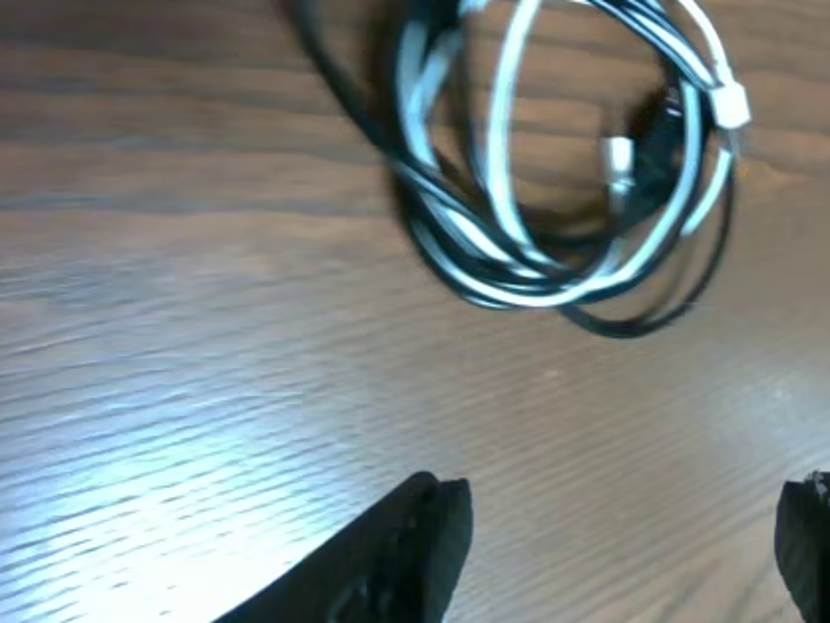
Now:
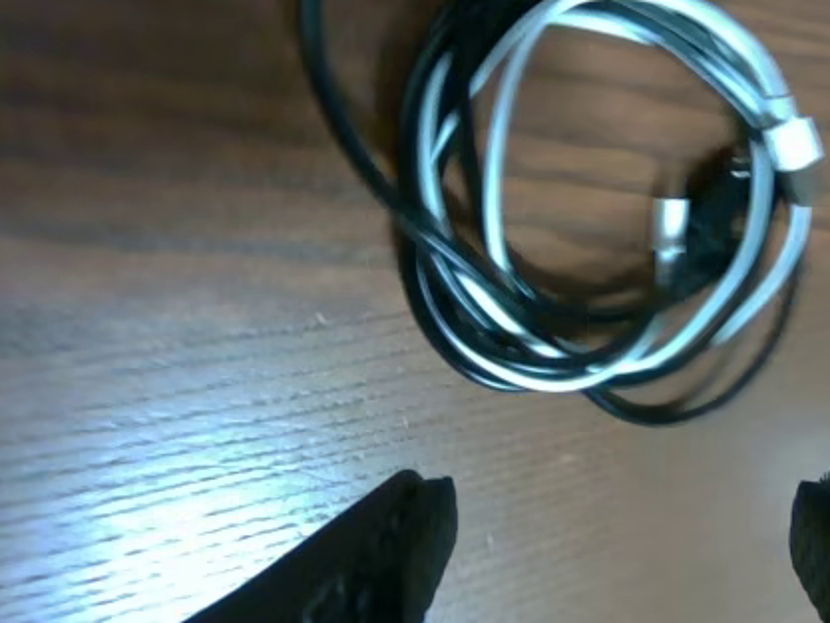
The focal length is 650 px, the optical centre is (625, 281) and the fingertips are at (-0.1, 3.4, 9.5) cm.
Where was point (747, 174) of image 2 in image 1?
[681, 113]
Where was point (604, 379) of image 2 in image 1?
[578, 295]
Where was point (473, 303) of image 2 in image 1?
[461, 239]
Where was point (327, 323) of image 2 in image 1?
[340, 267]
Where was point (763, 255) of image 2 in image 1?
[700, 180]
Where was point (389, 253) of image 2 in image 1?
[387, 203]
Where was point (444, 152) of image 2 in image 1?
[431, 112]
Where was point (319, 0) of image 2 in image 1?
out of view
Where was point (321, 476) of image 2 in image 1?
[347, 400]
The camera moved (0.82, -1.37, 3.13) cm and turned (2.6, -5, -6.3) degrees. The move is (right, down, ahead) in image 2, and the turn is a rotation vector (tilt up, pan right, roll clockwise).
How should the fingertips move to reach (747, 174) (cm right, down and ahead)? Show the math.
Same point in image 1: (681, 113)
Lens distortion: small
Corrected for the turn = (681, 113) rotated by (-2.6, 5, 6.3) degrees = (754, 152)
Shift in y = 152 - 174 = -22 px
Pixels from centre = 152 - 281 = -129 px
Depth = (focal length · move down - pixels from centre · move ahead) / shift = (650 · (-1.37) - (-129) · 3.13) / (-22) = (-890.5 - (-403.77)) / (-22) = -486.73 / (-22) = 22.1 cm
Right of the camera = (x - centre x) · depth / focal length = (747 - 625) · 22.1 / 650 = 4.1 cm
Down from the camera = (y - centre y) · depth / focal length = (174 - 281) · 22.1 / 650 = -3.6 cm
Offset = (right, down, depth) - fingertips = (4.1, -3.6, 22.1) - (-0.1, 3.4, 9.5) = (4.2, -7.0, 12.6) cm
If I closed now, would that point be between the fingertips? no
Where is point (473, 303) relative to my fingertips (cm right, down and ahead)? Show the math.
Same point in image 1: (461, 239)
Lens distortion: small
Corrected for the turn = (461, 239) rotated by (-2.6, 5, 6.3) degrees = (524, 255)
Shift in x = 524 - 473 = 51 px
Pixels from centre = 524 - 625 = -101 px
Depth = (focal length · move right - pixels from centre · move ahead) / shift = (650 · 0.82 - (-101) · 3.13) / 51 = (533 - (-316.13)) / 51 = 849.13 / 51 = 16.6 cm
Right of the camera = (x - centre x) · depth / focal length = (473 - 625) · 16.6 / 650 = -3.9 cm
Down from the camera = (y - centre y) · depth / focal length = (303 - 281) · 16.6 / 650 = 0.6 cm
Offset = (right, down, depth) - fingertips = (-3.9, 0.6, 16.6) - (-0.1, 3.4, 9.5) = (-3.8, -2.8, 7.1) cm
If I closed now, would that point be between the fingertips? no
